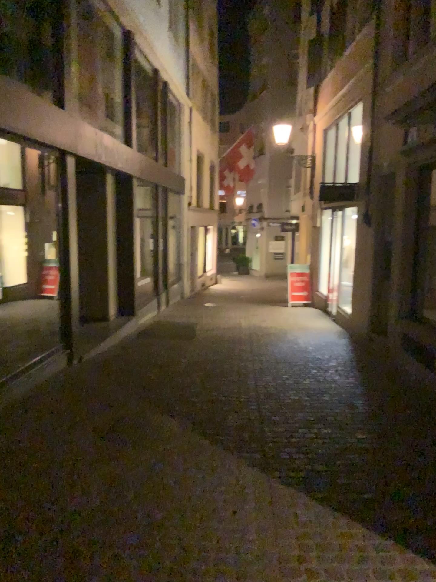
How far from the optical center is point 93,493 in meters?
3.04

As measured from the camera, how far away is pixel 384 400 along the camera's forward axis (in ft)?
15.9

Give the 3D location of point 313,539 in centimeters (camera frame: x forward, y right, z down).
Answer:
(263, 52, 138)

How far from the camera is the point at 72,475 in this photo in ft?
10.7

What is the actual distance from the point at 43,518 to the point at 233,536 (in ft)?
3.55

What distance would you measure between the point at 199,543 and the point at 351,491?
1123 mm

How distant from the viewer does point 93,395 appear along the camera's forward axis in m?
4.87

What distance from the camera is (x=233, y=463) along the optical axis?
3.54m

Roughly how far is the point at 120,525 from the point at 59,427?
1574mm

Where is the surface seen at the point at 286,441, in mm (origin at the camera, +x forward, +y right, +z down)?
(3953, 562, 1271)

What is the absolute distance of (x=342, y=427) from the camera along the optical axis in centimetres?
422

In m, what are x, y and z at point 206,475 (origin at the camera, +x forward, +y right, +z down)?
(3.35, -0.07, 1.31)

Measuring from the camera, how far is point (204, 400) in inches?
195

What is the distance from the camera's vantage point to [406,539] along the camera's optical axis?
2.64 meters

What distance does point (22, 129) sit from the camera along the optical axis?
4.63 m
